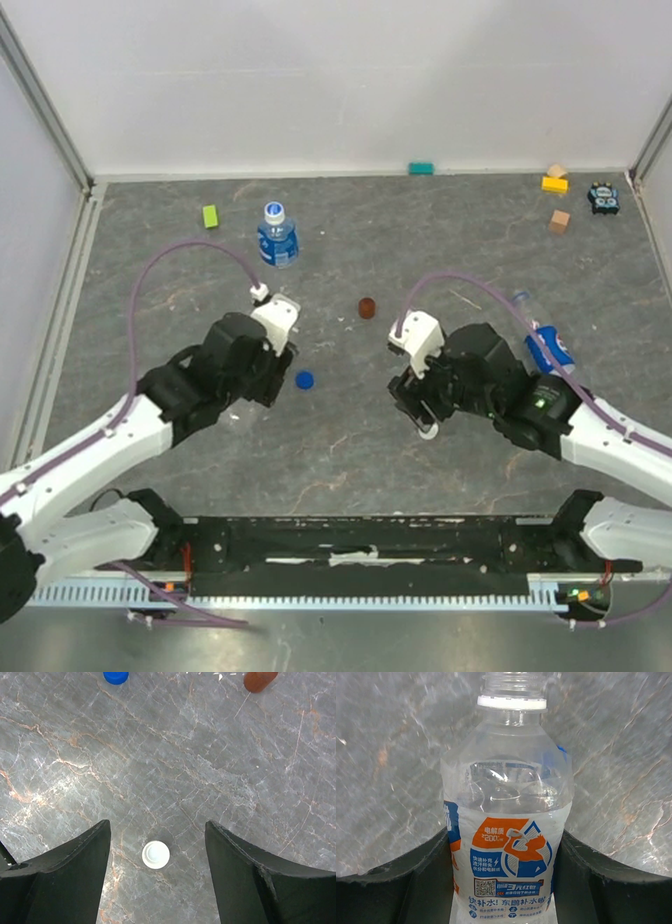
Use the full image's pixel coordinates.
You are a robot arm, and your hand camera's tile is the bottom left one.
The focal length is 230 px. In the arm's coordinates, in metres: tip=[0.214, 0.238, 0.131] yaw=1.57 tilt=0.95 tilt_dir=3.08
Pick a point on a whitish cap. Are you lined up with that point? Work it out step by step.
Whitish cap: at (155, 854)
Where the gripper would land if lowered straight down: (151, 819)
Gap right in the picture ≈ 0.005 m
Gap up in the picture ≈ -0.042 m
Picture right, in the arm's axes = (cos(yaw), sin(yaw)) = (cos(1.57), sin(1.57)) = (0.001, 1.000)
Picture up, in the arm's axes = (-sin(yaw), cos(yaw)) = (-1.000, 0.001)
Move = gap right × picture right + gap up × picture up = 0.005 × (0.001, 1.000) + (-0.042) × (-1.000, 0.001) = (0.042, 0.005) m
Goal = tip + move = (0.214, 0.238) + (0.042, 0.005) = (0.256, 0.243) m
Distance to move = √(0.042² + 0.005²) = 0.042 m
Lined up (within 0.02 m)? 0.042 ≥ 0.02, so no
